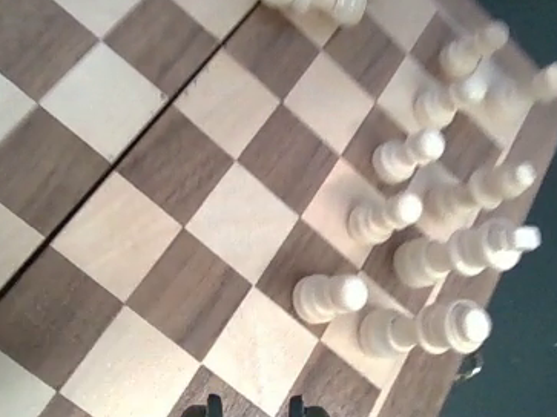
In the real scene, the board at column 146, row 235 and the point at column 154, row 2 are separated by 0.08m, point to point.
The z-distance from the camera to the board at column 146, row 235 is 0.18m.
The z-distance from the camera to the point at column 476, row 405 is 0.26m.
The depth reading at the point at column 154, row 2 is 0.20m.
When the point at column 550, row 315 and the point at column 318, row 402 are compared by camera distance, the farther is the point at column 550, row 315.
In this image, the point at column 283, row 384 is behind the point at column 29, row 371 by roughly 0.03m.
